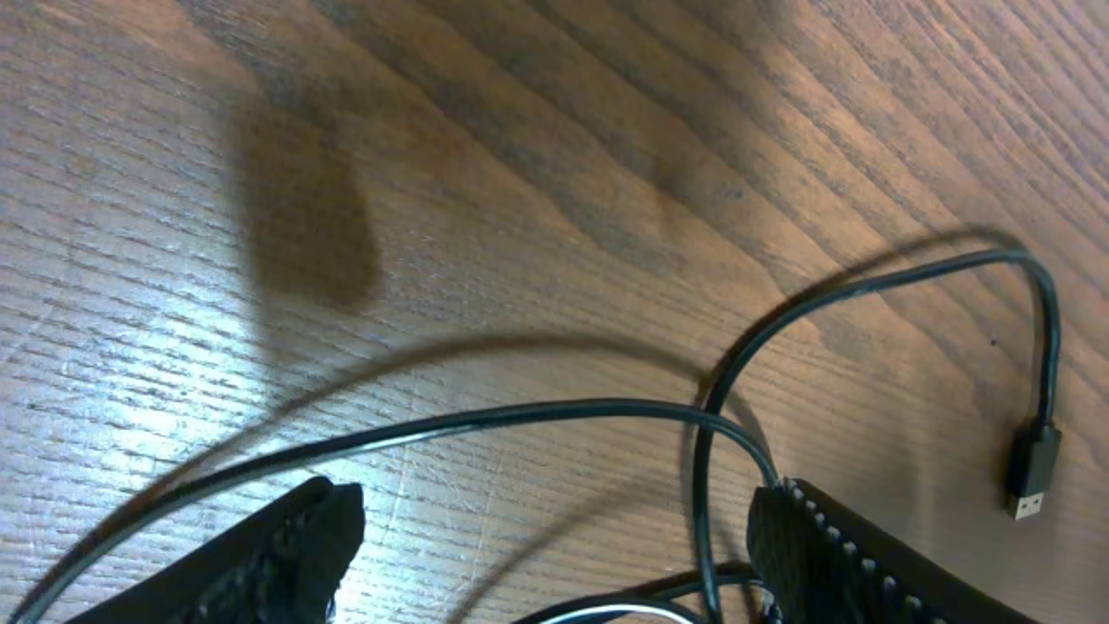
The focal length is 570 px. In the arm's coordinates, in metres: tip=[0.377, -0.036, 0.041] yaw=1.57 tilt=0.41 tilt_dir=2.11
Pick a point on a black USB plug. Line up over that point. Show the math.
Black USB plug: at (1037, 442)
Where the gripper would land: (484, 400)
Error right in the image ≈ 0.215 m
Error up in the image ≈ -0.043 m
Image right, in the arm's axes = (cos(yaw), sin(yaw)) = (cos(1.57), sin(1.57)) = (0.001, 1.000)
Image up, in the arm's axes = (-sin(yaw), cos(yaw)) = (-1.000, 0.001)
Move = error right * image right + error up * image up = 0.215 * (0.001, 1.000) + (-0.043) * (-1.000, 0.001) = (0.043, 0.215) m
New position = tip + move = (0.377, -0.036) + (0.043, 0.215) = (0.420, 0.179) m
Distance to move = sqrt(0.043^2 + 0.215^2) = 0.219 m
Lined up before the move (within 0.02 m)? 0.219 >= 0.02, so no
